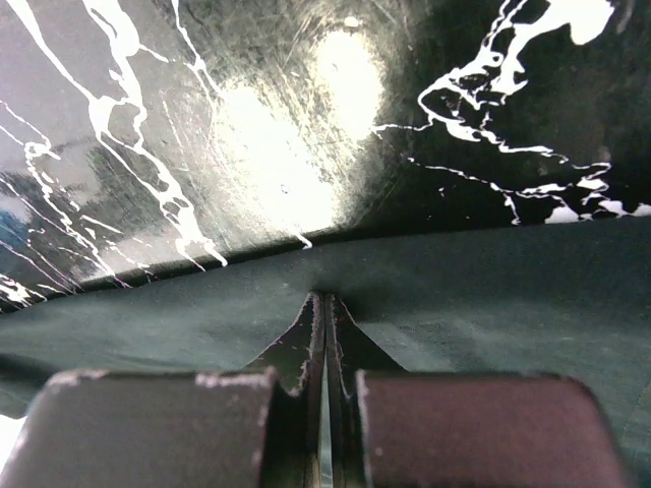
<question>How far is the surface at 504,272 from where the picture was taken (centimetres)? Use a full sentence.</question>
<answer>The range from the camera to the surface at 504,272 is 10.8 cm.</answer>
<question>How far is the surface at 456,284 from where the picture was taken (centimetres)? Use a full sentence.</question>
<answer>The range from the camera to the surface at 456,284 is 11.6 cm.</answer>
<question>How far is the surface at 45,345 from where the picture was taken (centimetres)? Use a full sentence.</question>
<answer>The range from the camera to the surface at 45,345 is 30.0 cm.</answer>
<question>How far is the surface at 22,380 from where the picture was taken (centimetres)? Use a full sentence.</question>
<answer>The range from the camera to the surface at 22,380 is 36.2 cm.</answer>
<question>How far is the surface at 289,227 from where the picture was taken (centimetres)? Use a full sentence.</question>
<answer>The range from the camera to the surface at 289,227 is 12.9 cm.</answer>
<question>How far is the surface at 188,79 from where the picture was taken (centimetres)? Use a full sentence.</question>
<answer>The range from the camera to the surface at 188,79 is 10.1 cm.</answer>
